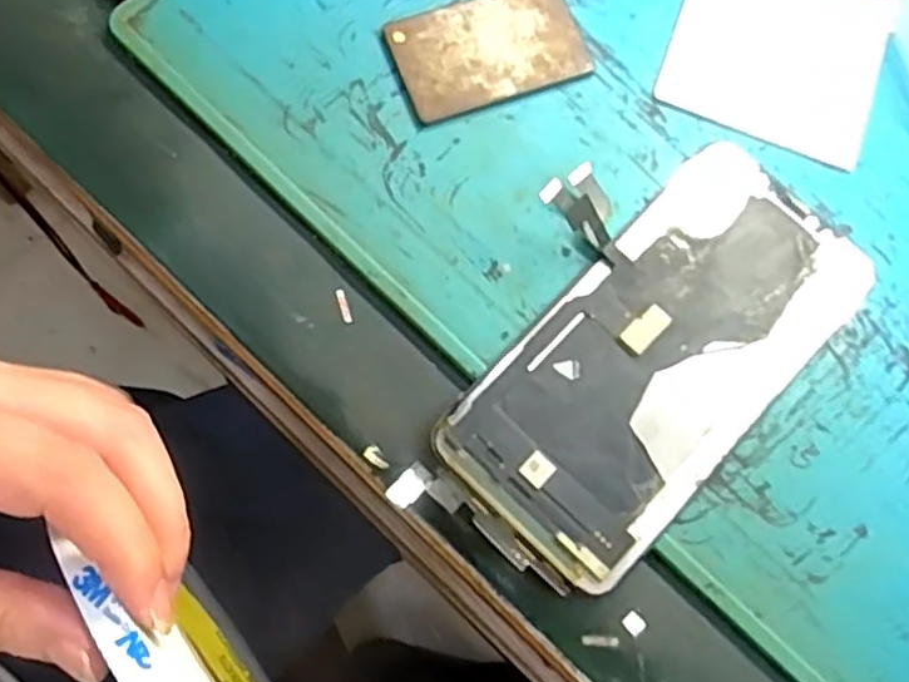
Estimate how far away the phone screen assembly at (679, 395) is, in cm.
22.9
